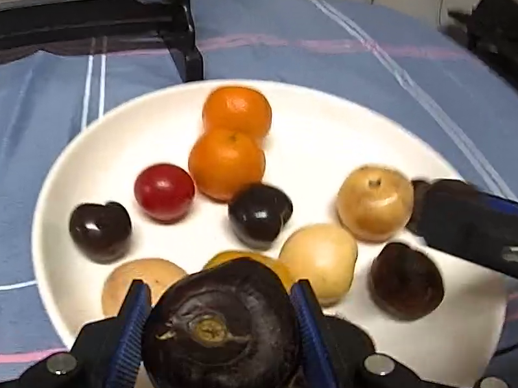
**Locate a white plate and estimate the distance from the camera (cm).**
column 349, row 113, 28.8 cm

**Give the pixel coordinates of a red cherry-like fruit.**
column 164, row 192

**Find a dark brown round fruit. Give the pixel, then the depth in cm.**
column 222, row 353, 9.5 cm

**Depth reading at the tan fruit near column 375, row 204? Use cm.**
20.9

